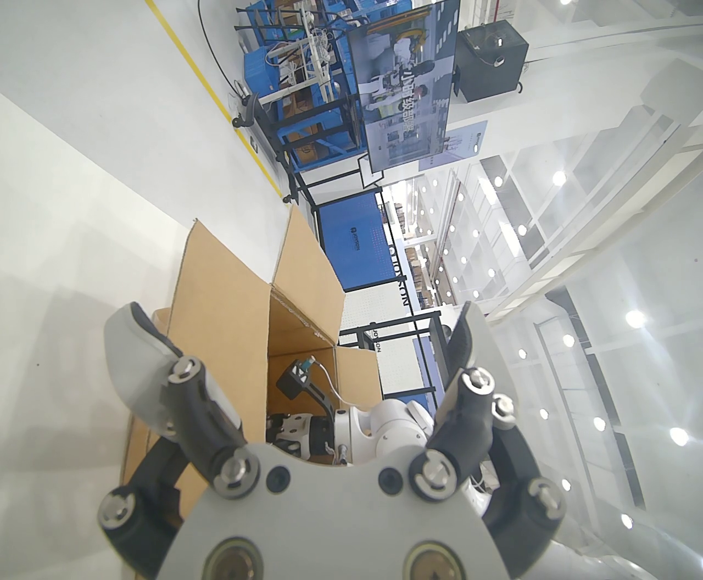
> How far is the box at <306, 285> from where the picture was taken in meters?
0.38 m
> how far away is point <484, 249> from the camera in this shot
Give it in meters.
5.37 m
